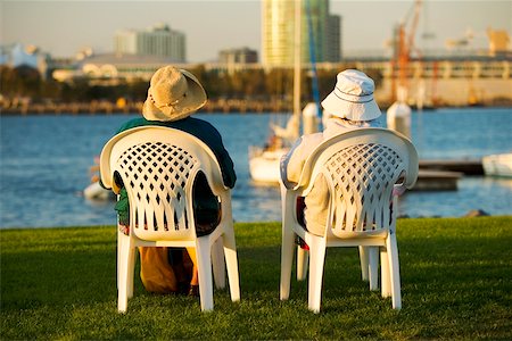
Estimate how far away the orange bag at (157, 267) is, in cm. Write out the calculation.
Endpoints: (157, 247), (157, 293)
Physical size ≈ 28.7 cm
Size in pixels = 293 - 247 = 46 px
Focal length ≈ 1200 px
Depth = focal length × physical size / size in pixels = 1200 × 28.7 / 46 = 748.7 cm
